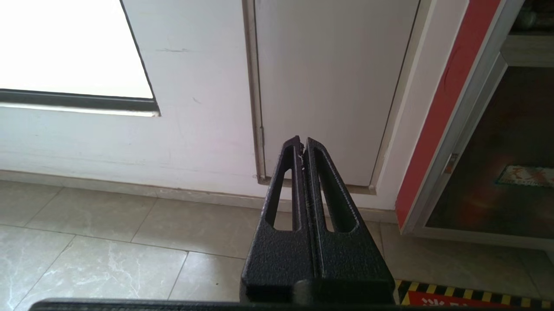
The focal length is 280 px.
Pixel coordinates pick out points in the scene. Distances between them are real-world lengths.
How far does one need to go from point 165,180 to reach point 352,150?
96.6 cm

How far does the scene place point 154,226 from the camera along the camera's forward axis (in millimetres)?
1423

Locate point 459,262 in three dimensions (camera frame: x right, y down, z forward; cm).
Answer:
(79.2, 46.4, 123.5)

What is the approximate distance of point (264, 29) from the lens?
95.1 cm

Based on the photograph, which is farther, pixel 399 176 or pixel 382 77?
pixel 399 176

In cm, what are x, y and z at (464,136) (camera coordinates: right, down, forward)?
(55.9, -6.4, 85.1)

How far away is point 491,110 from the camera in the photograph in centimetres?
78.8

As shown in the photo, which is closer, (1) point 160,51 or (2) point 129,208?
(1) point 160,51

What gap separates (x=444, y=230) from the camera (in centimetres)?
112.1

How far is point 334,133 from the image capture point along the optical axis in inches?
46.18

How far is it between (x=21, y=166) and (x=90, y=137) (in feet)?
2.068

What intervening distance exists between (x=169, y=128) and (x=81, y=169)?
2.321 ft

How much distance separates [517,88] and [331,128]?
0.590m

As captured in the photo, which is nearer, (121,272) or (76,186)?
(121,272)

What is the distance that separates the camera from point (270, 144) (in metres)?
1.265

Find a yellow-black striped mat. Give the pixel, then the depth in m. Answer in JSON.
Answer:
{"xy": [476, 293], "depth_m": 1.141}

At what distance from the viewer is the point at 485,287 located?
1.159 meters

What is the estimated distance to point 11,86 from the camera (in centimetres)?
134.2
